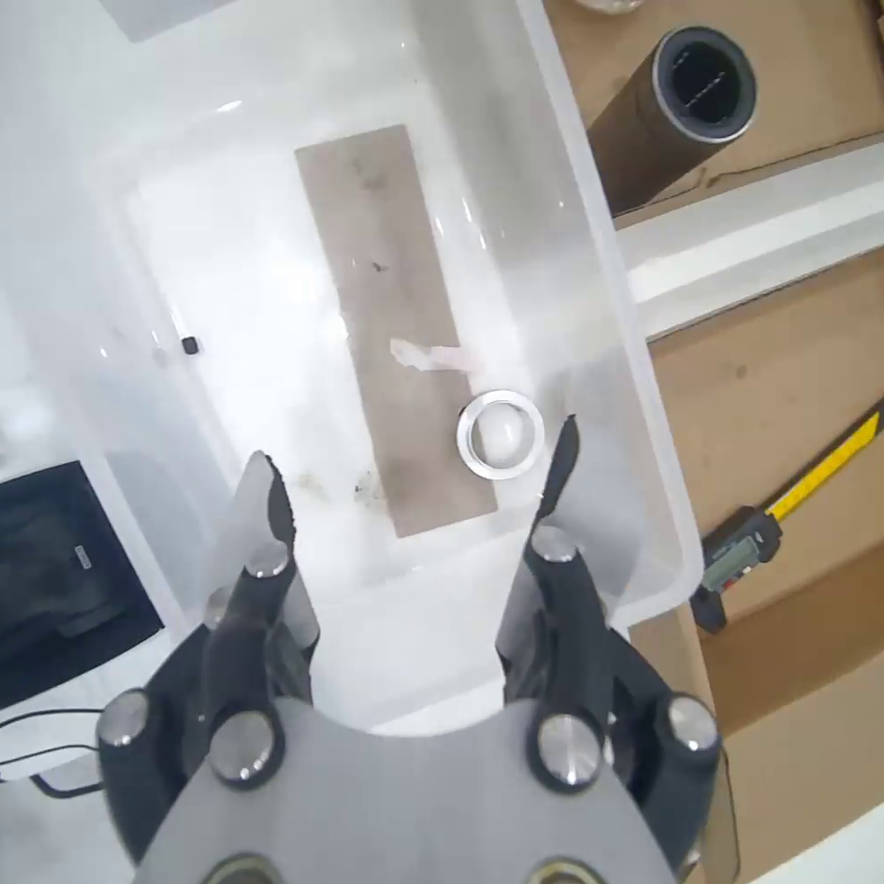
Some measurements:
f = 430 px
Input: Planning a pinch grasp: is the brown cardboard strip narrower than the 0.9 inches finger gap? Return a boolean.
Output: false
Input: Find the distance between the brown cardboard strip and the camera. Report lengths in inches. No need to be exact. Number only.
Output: 9
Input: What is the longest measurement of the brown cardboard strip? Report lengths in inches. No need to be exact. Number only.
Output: 8
